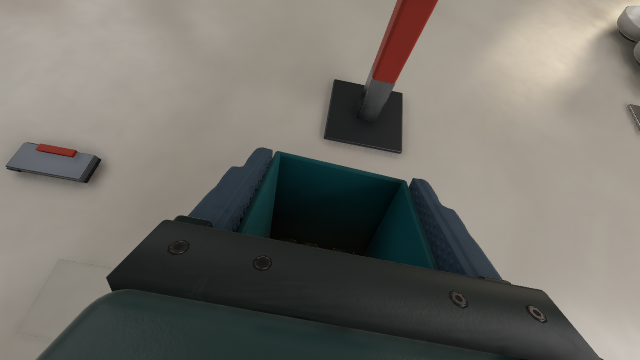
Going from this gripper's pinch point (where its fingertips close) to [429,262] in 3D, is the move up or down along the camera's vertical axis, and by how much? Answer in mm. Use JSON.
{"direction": "down", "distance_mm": 38}

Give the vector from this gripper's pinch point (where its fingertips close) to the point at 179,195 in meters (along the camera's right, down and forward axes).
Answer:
(-0.218, 0.025, 0.191)

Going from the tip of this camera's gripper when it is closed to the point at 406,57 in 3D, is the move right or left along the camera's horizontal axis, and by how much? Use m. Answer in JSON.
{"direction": "right", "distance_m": 0.099}

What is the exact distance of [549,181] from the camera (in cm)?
42.8

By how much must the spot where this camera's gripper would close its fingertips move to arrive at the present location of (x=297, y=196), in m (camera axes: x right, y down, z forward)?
(-0.029, 0.014, 0.014)

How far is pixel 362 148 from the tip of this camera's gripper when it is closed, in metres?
0.271

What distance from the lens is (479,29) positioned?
59.2 cm

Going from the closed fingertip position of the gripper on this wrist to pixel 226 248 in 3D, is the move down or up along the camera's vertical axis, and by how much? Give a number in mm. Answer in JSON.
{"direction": "down", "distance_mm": 20}

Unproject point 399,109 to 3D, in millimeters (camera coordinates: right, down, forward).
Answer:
(151, -134, 446)

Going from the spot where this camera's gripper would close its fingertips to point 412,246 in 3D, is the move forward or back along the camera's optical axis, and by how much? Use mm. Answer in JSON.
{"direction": "back", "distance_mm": 32}

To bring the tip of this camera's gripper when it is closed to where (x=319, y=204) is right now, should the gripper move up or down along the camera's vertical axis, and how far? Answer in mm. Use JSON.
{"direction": "down", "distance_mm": 20}

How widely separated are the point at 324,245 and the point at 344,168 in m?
0.077

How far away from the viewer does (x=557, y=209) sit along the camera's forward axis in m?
0.406

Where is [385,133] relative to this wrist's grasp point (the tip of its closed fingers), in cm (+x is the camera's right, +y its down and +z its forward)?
(10.4, -8.1, 26.7)

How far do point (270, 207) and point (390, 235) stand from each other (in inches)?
3.17

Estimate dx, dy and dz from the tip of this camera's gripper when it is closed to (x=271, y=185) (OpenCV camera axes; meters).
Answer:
(-0.042, 0.005, -0.014)

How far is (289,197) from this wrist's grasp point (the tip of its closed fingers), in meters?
0.040

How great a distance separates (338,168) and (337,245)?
0.075 metres

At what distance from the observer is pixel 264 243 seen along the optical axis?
6.4cm

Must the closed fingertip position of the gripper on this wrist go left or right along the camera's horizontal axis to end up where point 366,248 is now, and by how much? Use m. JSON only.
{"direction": "right", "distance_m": 0.025}
